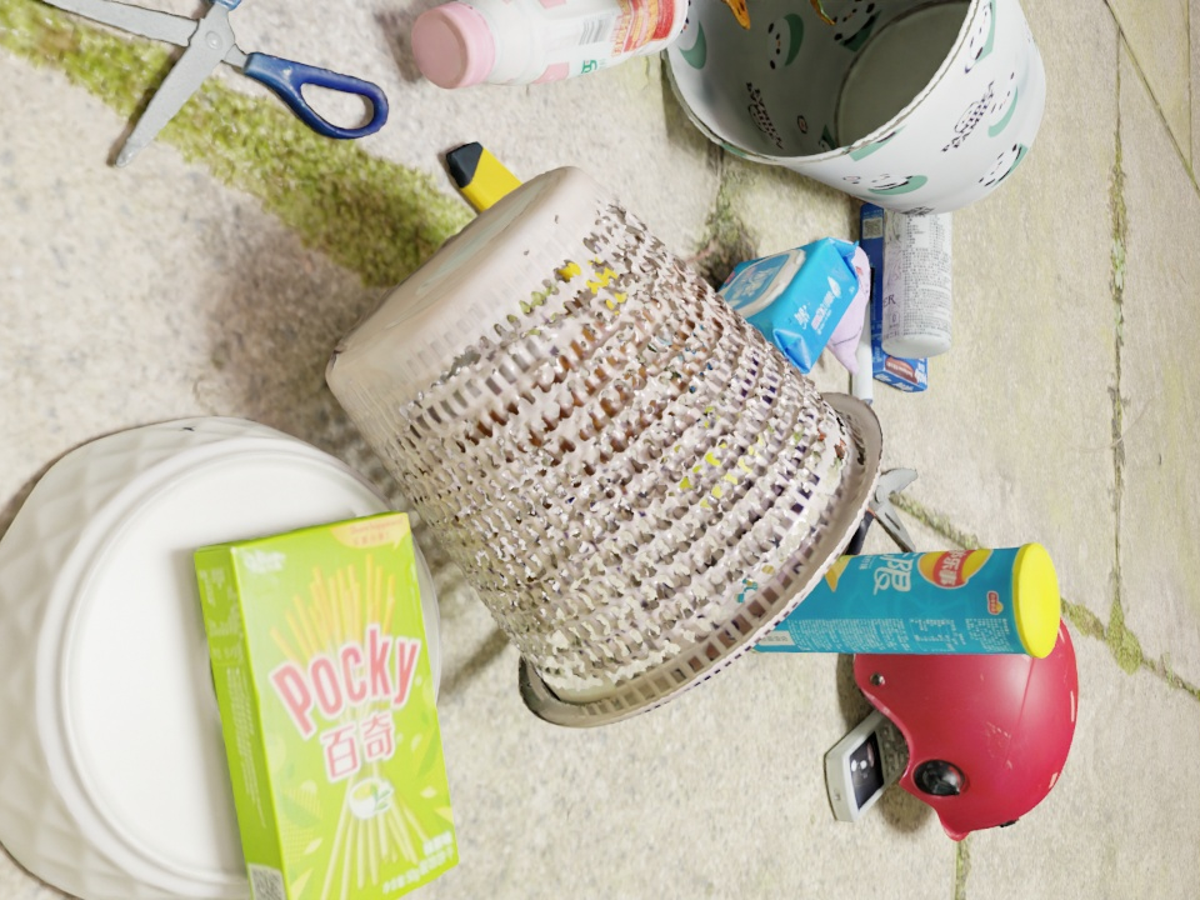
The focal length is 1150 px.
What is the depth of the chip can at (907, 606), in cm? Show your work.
Opposite edges: (758, 641), (1053, 647)
Real size across the line of sight ~ 19.8 cm
Apparent size = sqrt((1053 - 758)**2 + (647 - 641)**2) = 295 px
Depth = focal length * real size / apparent size = 1150 * 19.8 / 295 = 77.2 cm
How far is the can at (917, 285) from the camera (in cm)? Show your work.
Opposite edges: (919, 214), (915, 358)
Real size across the line of sight ~ 12.2 cm
Apparent size = sqrt((919 - 915)**2 + (358 - 214)**2) = 144 px
Depth = focal length * real size / apparent size = 1150 * 12.2 / 144 = 97.4 cm
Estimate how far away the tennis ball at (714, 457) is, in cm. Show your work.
Opposite edges: (719, 416), (675, 490)
Real size across the line of sight ~ 5.6 cm
Apparent size = sqrt((719 - 675)**2 + (490 - 416)**2) = 86 px
Depth = focal length * real size / apparent size = 1150 * 5.6 / 86 = 74.9 cm
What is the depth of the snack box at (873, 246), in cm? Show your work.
Opposite edges: (882, 209), (902, 391)
Real size across the line of sight ~ 16.5 cm
Apparent size = sqrt((902 - 882)**2 + (391 - 209)**2) = 183 px
Depth = focal length * real size / apparent size = 1150 * 16.5 / 183 = 103.7 cm
